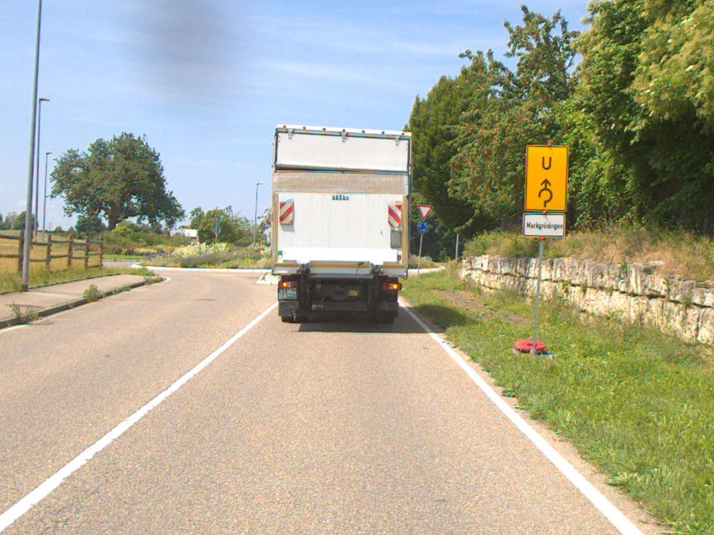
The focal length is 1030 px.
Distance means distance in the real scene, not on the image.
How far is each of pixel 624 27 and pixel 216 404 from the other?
12.2m

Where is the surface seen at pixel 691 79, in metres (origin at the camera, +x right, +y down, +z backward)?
(5.19, -2.78, -15.88)

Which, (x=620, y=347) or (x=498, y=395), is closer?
(x=498, y=395)

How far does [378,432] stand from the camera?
896 centimetres

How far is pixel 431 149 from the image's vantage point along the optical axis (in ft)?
173

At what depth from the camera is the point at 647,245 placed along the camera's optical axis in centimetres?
1895

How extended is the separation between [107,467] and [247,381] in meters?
4.80

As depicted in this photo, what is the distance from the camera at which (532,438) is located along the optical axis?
28.6 ft

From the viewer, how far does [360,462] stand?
7626mm

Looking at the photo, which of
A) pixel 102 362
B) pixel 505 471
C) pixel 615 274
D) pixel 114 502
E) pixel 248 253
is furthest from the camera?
pixel 248 253

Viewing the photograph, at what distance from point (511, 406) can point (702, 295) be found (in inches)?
214

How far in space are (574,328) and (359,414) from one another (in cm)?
999

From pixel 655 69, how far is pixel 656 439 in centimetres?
991

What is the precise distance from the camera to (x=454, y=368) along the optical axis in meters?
13.7

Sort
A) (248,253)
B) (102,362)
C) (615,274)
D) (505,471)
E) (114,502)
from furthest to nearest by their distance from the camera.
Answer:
(248,253)
(615,274)
(102,362)
(505,471)
(114,502)

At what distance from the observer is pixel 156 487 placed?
22.2ft

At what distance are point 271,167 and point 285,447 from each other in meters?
10.9

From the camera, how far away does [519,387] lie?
11.3m

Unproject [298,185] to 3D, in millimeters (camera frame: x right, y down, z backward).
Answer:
(-1046, -1399, -18645)

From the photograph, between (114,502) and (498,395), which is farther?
(498,395)

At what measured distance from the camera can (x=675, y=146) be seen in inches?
769

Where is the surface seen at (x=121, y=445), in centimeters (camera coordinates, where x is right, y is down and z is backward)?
(-186, 134, -824)

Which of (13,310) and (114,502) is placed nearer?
(114,502)
